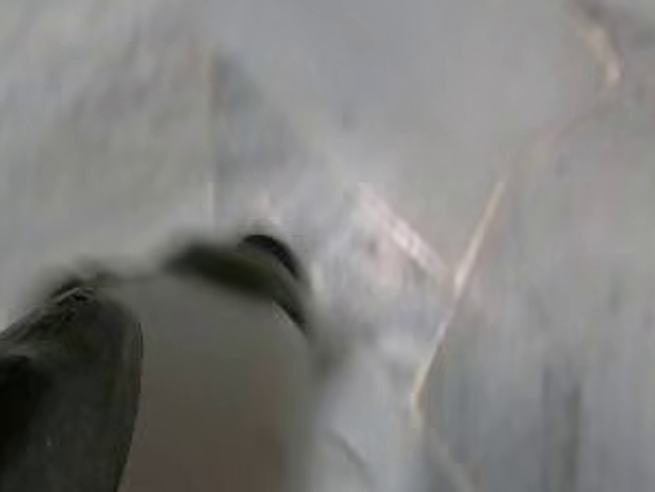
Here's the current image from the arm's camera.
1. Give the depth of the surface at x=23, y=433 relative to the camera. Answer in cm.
6.9
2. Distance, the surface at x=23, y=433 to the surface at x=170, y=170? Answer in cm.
55.4
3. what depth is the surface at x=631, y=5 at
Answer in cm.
61.8
